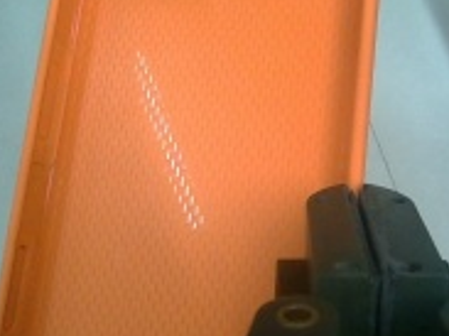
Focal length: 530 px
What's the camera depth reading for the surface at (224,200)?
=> 0.105 m.
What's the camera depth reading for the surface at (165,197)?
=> 0.109 m.
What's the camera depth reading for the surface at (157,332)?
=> 0.103 m.
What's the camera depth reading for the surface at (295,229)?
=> 0.100 m.
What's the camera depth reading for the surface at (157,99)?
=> 0.115 m.
